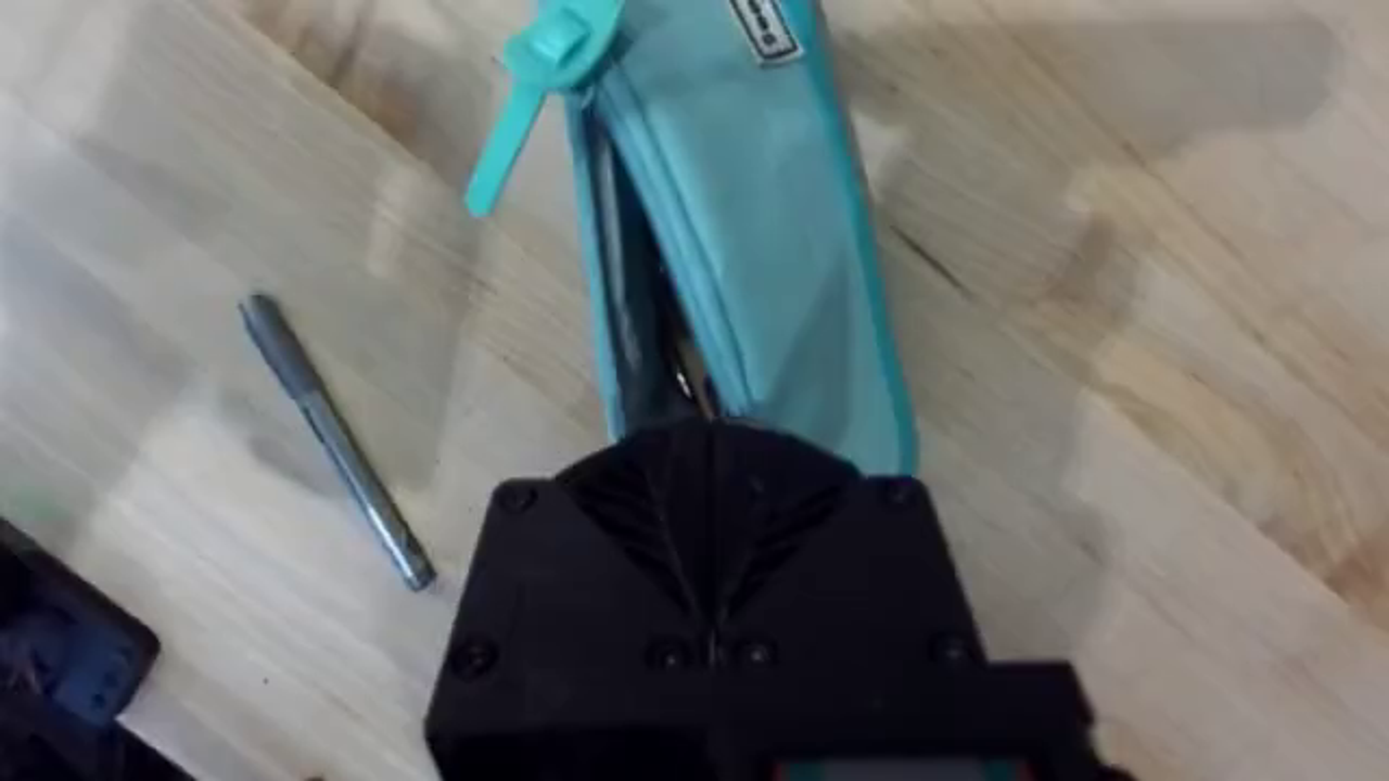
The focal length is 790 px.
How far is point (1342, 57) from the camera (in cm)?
23.7
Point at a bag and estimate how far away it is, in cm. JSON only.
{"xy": [725, 228], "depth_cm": 19.7}
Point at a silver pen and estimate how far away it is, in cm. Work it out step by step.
Position in the image: (283, 350)
Endpoints: (249, 296), (423, 587)
Span in the image = √((423 − 249)² + (587 − 296)²) = 339 px
Real span ≈ 14.1 cm
Depth = focal length × real span / span in the image = 790 × 14.1 / 339 = 32.9 cm
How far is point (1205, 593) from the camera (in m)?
0.29
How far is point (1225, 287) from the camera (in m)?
0.26
